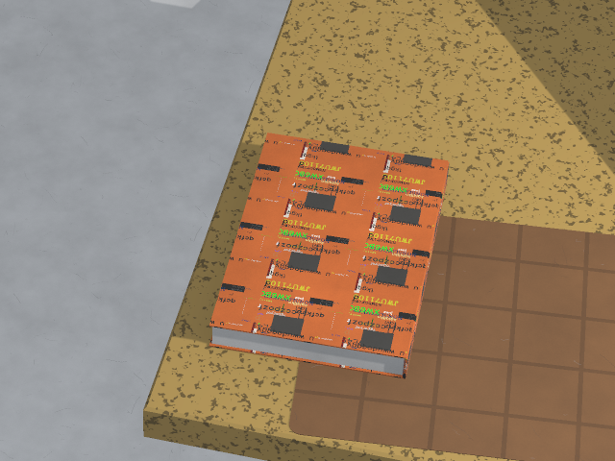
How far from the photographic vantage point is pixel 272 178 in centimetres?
152.0

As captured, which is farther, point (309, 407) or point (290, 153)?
point (290, 153)

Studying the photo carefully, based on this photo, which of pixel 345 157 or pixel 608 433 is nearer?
pixel 608 433

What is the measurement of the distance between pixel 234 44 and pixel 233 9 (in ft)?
0.218

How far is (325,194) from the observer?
1511 mm

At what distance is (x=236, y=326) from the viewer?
1422 mm

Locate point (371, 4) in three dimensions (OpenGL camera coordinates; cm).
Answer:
(4.8, 17.1, -168.9)

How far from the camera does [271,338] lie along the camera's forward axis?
1.423m

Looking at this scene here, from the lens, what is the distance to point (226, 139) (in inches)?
99.82

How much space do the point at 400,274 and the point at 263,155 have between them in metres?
0.143

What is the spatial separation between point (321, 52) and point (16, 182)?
0.893 meters

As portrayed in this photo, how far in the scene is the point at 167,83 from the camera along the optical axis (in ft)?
8.532

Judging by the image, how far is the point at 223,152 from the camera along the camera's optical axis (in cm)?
252.1

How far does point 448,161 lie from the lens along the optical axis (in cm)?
154.0

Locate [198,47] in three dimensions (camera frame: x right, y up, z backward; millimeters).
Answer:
(-129, 217, -2648)

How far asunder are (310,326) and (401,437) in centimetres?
9.5

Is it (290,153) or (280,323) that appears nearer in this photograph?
(280,323)
